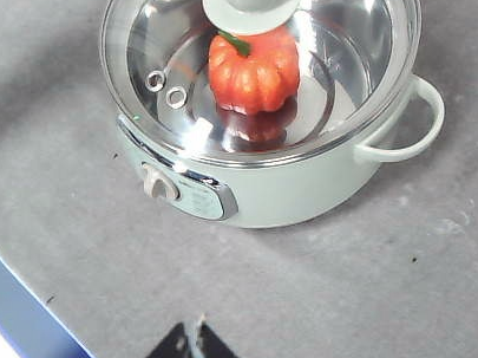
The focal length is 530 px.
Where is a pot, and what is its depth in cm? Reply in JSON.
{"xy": [211, 163], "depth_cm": 37.3}
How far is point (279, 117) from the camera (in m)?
0.470
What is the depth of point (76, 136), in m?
0.561
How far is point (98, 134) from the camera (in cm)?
55.8
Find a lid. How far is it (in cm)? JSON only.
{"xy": [351, 13], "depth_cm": 44.8}
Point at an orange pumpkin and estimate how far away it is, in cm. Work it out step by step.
Location: (254, 70)
Opposite edges: (209, 76), (298, 67)
Apparent size = √((298 - 209)² + (76 - 67)²) = 89 px
Physical size ≈ 7.3 cm
Distance from the camera = focal length · physical size / apparent size = 530 · 7.3 / 89 = 43.5 cm
